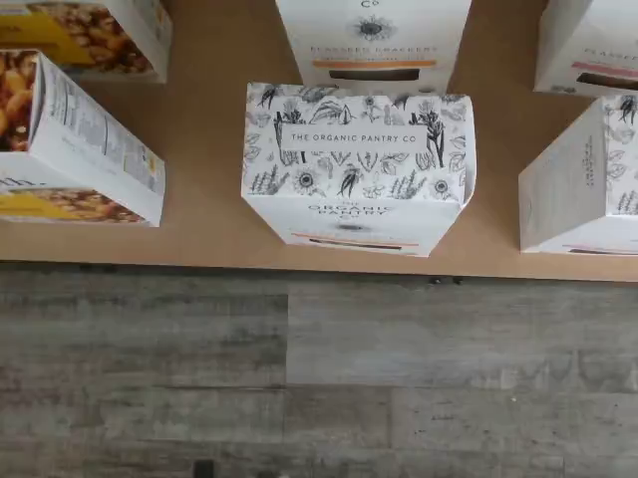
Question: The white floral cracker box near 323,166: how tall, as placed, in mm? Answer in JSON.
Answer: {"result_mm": 194}

